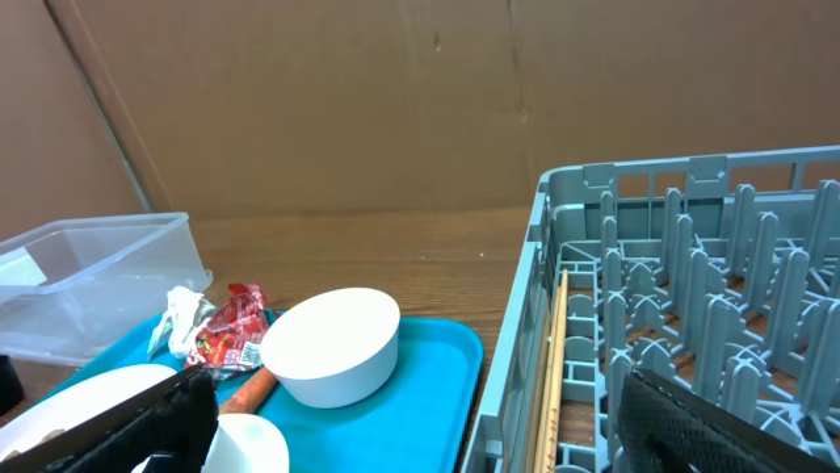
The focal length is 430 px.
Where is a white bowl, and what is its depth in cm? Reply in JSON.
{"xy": [328, 347], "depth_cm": 39.2}
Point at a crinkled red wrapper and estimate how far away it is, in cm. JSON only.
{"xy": [229, 340], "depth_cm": 41.7}
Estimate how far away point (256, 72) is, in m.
0.701
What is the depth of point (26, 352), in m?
0.508
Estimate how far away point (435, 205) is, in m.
0.683
